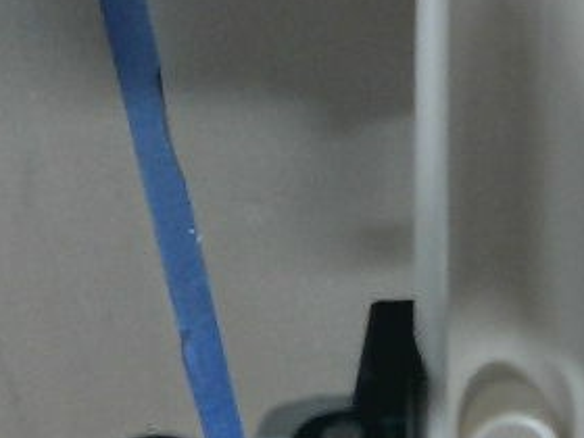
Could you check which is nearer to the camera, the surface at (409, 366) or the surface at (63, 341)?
surface at (409, 366)

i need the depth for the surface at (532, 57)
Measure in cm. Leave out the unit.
15.5

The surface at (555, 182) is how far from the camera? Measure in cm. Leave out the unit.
15.5

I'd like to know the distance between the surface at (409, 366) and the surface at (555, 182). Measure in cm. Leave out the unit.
4.3

